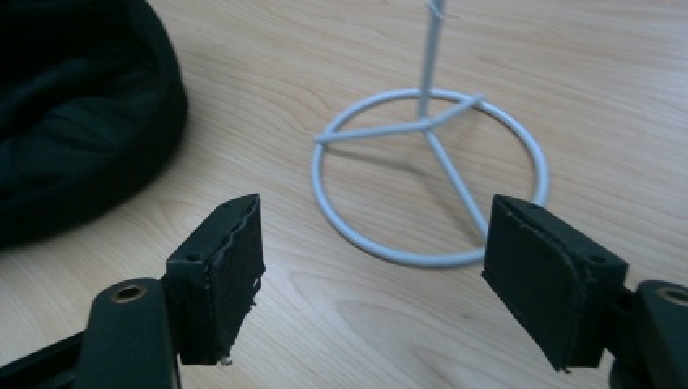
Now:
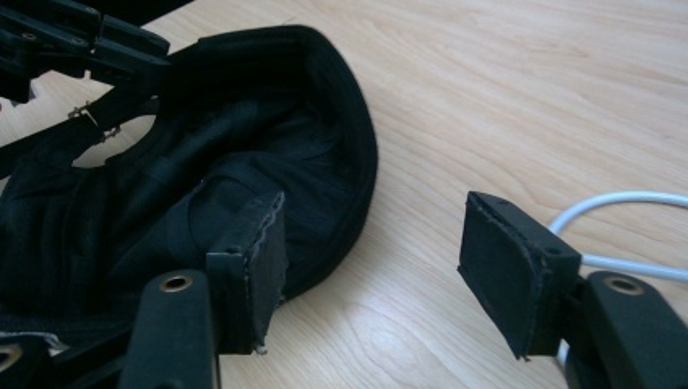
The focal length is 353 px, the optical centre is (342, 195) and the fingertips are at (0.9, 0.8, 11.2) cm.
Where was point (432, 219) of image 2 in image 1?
[245, 133]
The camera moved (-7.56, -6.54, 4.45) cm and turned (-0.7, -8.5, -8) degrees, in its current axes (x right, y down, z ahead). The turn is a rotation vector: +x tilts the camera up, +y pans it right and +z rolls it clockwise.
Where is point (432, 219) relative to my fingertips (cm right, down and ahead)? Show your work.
Same point in image 1: (245, 133)
Lens distortion: small
With the camera's turn undone = (245, 133) rotated by (0.7, 8.5, 8) degrees = (309, 121)
Parallax in x = 309 - 432 = -123 px
Pixels from centre = 309 - 342 = -33 px
Depth = (focal length * move right - pixels from centre * move ahead) / parallax = (353 * (-7.56) - (-33) * 4.45) / (-123) = (-2668.68 - (-146.85)) / (-123) = -2521.83 / (-123) = 20.5 cm
Right of the camera = (x - centre x) * depth / focal length = (432 - 342) * 20.5 / 353 = 5.2 cm
Down from the camera = (y - centre y) * depth / focal length = (219 - 195) * 20.5 / 353 = 1.4 cm
From the fingertips = (right, down, depth) - fingertips = (5.2, 1.4, 20.5) - (0.9, 0.8, 11.2) = (4.3, 0.6, 9.3) cm
Between the fingers? no
